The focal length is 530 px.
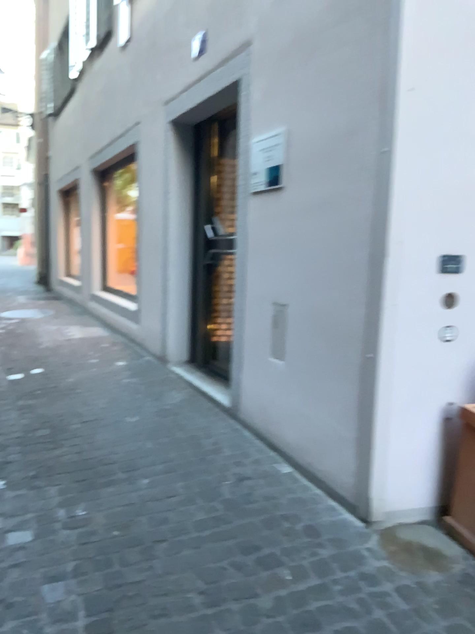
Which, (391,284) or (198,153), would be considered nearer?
(391,284)

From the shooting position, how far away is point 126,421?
3.34 meters

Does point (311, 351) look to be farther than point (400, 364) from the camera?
Yes

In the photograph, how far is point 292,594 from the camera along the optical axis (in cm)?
182

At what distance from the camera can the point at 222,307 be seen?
435cm

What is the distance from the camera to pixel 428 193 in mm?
2129

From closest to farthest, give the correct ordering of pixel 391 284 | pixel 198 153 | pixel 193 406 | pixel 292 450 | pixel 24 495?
pixel 391 284
pixel 24 495
pixel 292 450
pixel 193 406
pixel 198 153

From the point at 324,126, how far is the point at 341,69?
0.25 metres

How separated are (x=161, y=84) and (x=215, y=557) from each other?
3.93m

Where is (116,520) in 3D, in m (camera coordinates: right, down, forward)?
(-0.51, 0.88, 2.24)

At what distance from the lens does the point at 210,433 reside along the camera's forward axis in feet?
10.4

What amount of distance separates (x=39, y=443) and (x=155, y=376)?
1439 millimetres

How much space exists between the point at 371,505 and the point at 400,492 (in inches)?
5.4

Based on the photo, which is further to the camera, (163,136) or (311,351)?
(163,136)

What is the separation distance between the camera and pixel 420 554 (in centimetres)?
206

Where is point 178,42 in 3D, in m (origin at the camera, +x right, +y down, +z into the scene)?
(-0.47, -2.14, 4.26)

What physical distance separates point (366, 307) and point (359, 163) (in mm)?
614

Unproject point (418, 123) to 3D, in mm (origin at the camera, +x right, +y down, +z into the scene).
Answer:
(708, -726, 2074)

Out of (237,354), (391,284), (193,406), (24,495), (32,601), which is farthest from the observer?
(193,406)

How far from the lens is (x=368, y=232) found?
223 cm

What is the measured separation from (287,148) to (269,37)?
2.17ft

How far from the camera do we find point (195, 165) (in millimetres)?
4391

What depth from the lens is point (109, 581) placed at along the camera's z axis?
1872 mm
